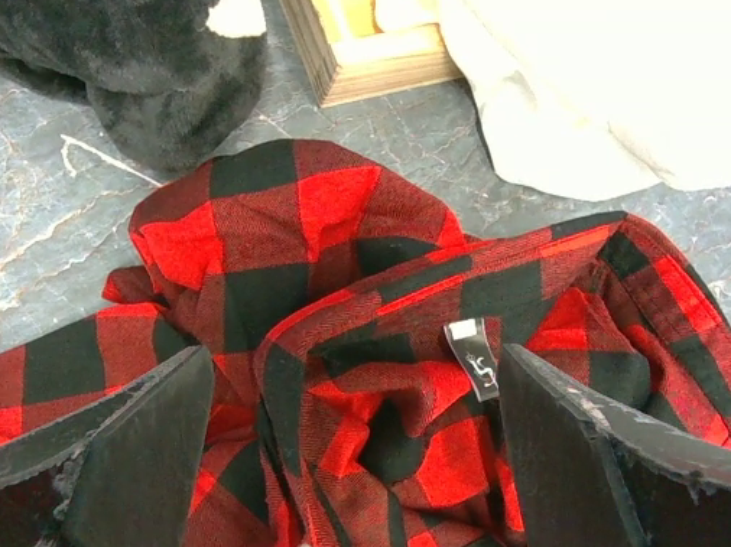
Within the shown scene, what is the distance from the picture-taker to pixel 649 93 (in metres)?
0.29

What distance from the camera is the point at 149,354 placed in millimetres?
270

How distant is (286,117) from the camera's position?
1.203ft

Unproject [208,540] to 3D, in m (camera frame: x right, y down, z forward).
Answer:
(-0.064, 0.110, 0.228)

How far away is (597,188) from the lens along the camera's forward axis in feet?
1.30

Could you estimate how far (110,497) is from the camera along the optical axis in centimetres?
8.6

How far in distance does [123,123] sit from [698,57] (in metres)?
0.29

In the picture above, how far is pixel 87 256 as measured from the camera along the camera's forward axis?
0.31 meters

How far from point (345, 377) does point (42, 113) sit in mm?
243

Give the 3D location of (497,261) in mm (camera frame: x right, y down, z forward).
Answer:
(52, -4, 223)

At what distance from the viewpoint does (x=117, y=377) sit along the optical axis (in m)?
0.29

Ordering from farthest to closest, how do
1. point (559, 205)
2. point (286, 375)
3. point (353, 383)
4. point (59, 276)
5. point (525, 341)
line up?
point (559, 205) → point (59, 276) → point (525, 341) → point (353, 383) → point (286, 375)

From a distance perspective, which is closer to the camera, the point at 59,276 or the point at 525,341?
the point at 525,341

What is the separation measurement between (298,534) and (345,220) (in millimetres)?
132

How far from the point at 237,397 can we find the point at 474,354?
4.33 inches

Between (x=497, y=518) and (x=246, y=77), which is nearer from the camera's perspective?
(x=497, y=518)

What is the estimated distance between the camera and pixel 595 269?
0.27 m

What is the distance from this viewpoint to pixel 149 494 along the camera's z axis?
0.333ft

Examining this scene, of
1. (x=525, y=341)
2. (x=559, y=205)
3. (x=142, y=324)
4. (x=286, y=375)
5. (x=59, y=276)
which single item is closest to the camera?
(x=286, y=375)

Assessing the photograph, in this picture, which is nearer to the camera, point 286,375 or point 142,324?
point 286,375

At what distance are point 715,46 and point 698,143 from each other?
0.05 m

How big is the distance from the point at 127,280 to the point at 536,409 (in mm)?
244

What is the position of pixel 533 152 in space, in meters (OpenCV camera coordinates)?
(0.115, -0.083, 0.387)
